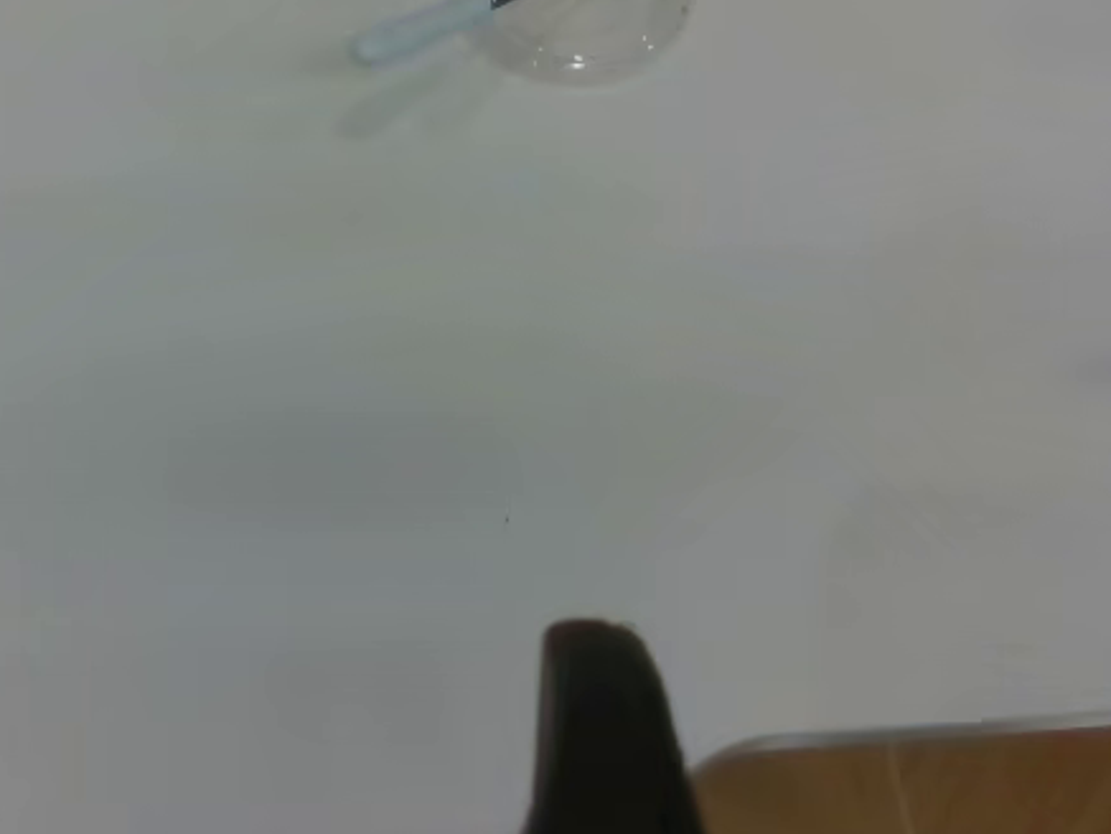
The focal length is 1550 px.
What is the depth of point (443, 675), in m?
0.470
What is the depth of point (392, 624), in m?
0.478
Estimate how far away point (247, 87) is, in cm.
56.4
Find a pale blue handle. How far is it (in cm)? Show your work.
Location: (395, 39)
Edge pixels: (353, 56), (488, 2)
Size in pixels = √((488 - 353)² + (56 - 2)²) = 145 px
Real size ≈ 5.4 cm
Distance from the camera = focal length · real size / size in pixels = 1550 · 5.4 / 145 = 57.7 cm
